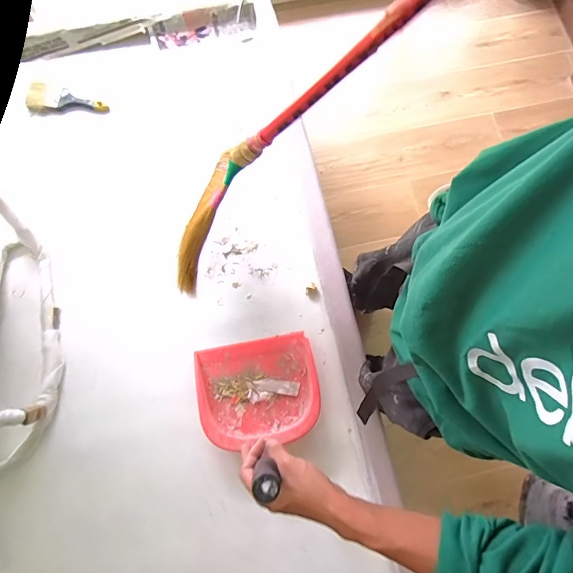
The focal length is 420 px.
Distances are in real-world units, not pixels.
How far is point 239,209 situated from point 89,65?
59.2 cm

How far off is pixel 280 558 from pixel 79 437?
1.677 feet

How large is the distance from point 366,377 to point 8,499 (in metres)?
0.82

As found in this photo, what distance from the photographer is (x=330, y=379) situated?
1.01 meters

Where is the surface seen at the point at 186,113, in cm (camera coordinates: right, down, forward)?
(-29.3, -50.4, 123.7)

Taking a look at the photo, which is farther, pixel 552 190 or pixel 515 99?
pixel 515 99

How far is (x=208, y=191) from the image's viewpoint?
80.9cm

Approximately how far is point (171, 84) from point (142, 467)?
3.344 feet

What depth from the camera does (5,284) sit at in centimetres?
103.0

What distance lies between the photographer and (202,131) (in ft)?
4.10

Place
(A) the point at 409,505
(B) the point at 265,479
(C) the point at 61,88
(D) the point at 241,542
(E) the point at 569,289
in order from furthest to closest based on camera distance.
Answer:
1. (A) the point at 409,505
2. (C) the point at 61,88
3. (D) the point at 241,542
4. (B) the point at 265,479
5. (E) the point at 569,289

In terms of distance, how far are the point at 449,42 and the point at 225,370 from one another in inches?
58.58

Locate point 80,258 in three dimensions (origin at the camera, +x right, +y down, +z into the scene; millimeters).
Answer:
(-530, -72, 1089)

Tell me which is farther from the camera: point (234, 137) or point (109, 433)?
point (234, 137)

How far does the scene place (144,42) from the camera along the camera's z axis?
118.2cm

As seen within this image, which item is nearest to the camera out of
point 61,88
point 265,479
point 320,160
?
point 265,479

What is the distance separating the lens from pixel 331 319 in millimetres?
1037

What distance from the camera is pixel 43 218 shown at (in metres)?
1.05

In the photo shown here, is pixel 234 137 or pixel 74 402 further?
pixel 234 137

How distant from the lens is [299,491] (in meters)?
0.48

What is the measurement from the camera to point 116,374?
1.02m

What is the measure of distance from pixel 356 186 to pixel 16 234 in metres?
1.04

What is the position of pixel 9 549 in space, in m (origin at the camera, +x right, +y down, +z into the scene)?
(-0.596, 0.567, 0.913)
